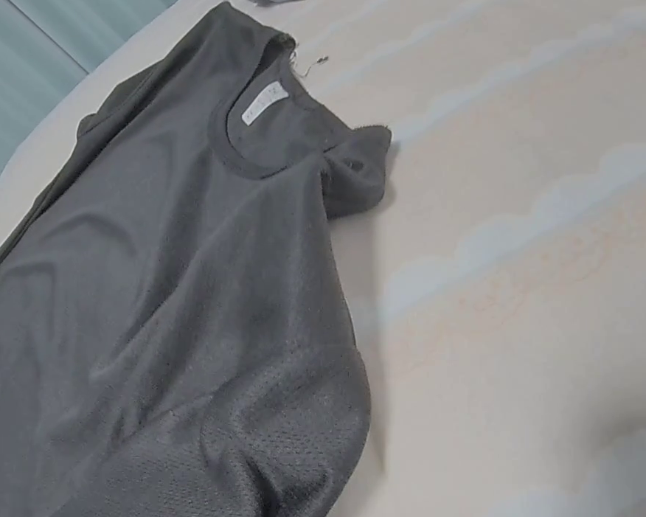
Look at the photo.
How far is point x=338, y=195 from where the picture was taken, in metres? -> Roughly 0.15 metres.
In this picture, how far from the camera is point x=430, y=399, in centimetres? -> Roughly 10 centimetres.
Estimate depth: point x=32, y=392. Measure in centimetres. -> Roughly 18 centimetres.
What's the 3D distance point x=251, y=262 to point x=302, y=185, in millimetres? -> Roughly 33 millimetres.
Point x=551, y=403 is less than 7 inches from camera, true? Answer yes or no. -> Yes.
